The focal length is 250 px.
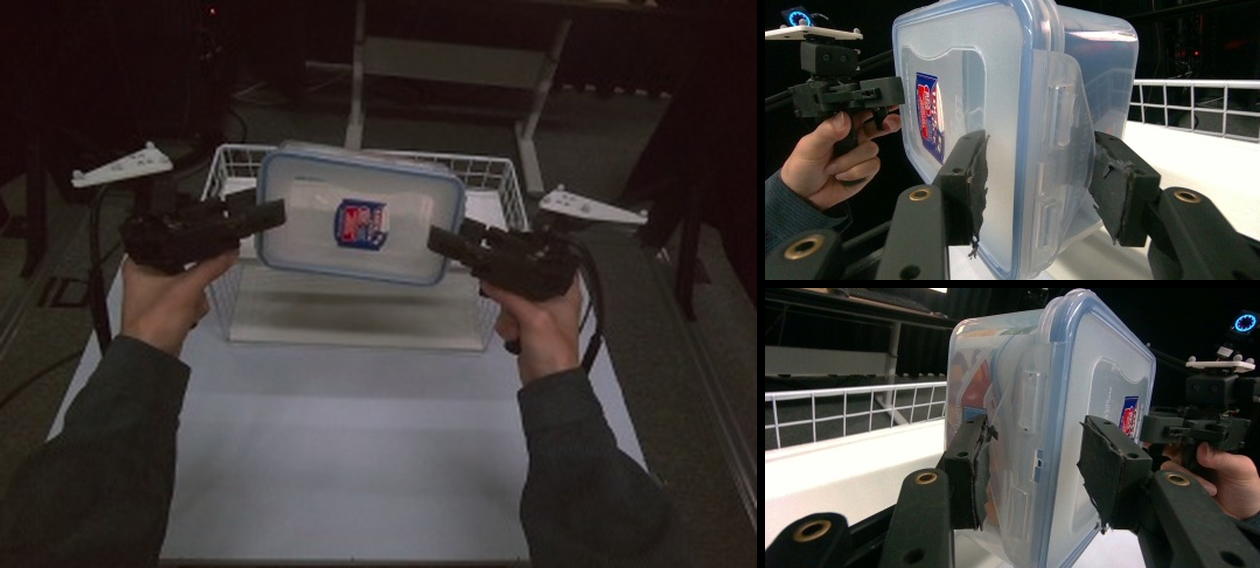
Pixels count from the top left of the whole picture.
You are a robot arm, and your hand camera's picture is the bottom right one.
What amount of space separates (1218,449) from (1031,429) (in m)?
0.234

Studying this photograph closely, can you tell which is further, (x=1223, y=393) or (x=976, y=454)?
(x=1223, y=393)

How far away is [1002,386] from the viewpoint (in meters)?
0.113

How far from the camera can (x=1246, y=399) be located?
0.833ft

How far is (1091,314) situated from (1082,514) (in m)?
0.116

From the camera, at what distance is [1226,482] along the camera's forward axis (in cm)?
26.9

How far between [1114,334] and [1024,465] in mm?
105

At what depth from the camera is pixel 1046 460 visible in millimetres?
98

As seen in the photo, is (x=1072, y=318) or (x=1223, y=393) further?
(x=1223, y=393)

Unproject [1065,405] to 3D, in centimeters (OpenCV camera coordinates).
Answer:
(2.0, -0.9, 9.5)

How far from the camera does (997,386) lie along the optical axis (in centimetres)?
11.7

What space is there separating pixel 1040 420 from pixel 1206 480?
28.2 centimetres

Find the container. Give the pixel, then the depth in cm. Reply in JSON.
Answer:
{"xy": [1091, 388], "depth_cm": 13.2}

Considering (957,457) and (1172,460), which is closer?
(957,457)

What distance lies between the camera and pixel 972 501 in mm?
79

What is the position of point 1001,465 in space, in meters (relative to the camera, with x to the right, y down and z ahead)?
(-0.005, 0.018, 0.121)

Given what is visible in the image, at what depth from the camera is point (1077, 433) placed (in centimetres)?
11.6

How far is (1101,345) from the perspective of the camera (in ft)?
0.440
